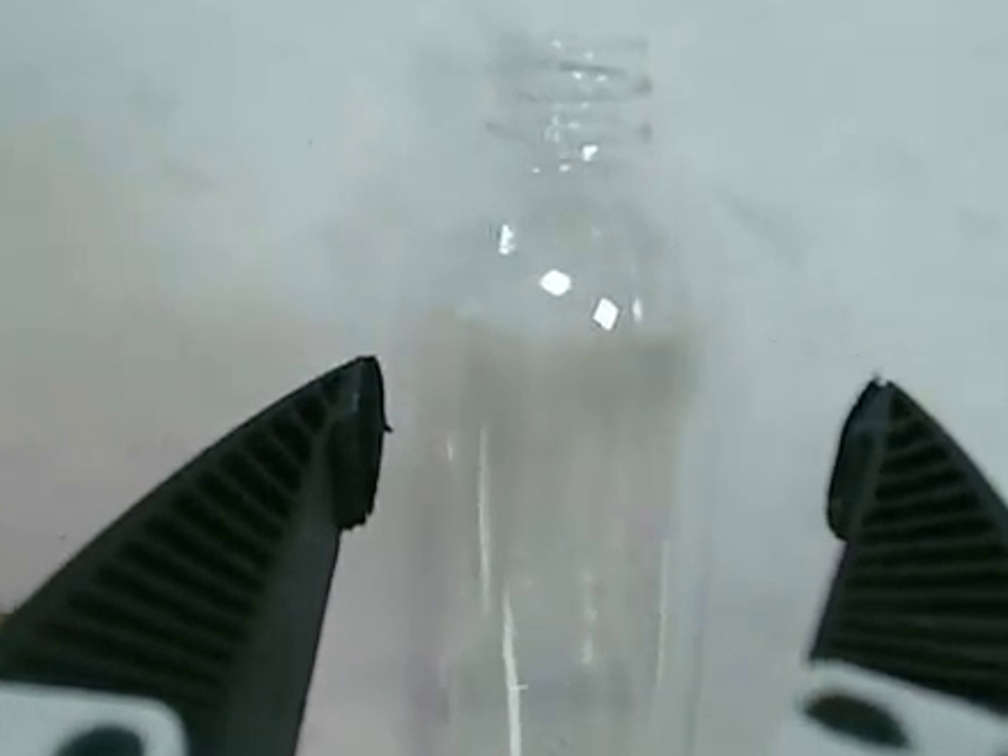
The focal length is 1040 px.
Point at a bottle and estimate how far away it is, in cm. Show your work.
Pixel: (559, 619)
Edges: (425, 416), (682, 419)
Apparent size = √((682 − 425)² + (419 − 416)²) = 257 px
Physical size ≈ 4.0 cm
Depth = focal length × physical size ÷ apparent size = 1040 × 4.0 ÷ 257 = 16.2 cm
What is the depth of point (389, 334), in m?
0.166
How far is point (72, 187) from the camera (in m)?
0.170
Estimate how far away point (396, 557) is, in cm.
17.9
